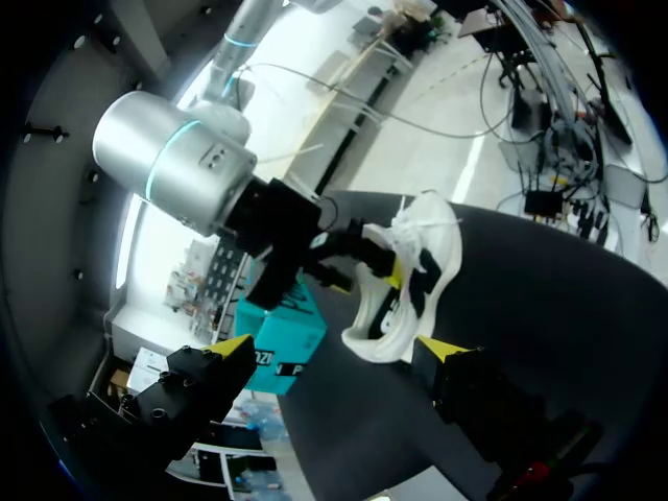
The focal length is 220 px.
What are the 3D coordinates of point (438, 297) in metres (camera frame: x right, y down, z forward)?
(0.161, 0.065, 0.312)

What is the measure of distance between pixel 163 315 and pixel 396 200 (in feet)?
13.105

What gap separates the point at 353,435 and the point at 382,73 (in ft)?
14.765

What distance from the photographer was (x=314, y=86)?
102.74 inches

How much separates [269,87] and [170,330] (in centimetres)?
422.9

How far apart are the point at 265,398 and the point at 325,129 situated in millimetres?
3950

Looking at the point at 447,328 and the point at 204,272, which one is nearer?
the point at 447,328

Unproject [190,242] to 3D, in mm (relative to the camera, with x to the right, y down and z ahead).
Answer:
(-2087, -194, 2697)

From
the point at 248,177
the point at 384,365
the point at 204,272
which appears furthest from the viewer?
the point at 204,272

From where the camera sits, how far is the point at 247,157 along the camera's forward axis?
0.172m

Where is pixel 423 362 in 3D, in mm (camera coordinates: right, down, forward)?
(39, 47, 83)

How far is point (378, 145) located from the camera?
2397 millimetres

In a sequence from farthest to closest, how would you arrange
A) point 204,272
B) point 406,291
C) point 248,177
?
point 204,272 > point 406,291 > point 248,177

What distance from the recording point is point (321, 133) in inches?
117.06

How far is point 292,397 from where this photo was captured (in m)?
0.534

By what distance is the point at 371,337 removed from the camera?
1.047 ft

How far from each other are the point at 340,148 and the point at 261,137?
1.234 metres

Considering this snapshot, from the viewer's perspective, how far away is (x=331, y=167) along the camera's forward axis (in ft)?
10.594

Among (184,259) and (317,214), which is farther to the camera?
(184,259)

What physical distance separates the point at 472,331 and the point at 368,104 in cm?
385.2

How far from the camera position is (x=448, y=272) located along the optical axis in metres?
0.297

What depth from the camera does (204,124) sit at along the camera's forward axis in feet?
0.495

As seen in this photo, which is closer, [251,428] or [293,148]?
[251,428]
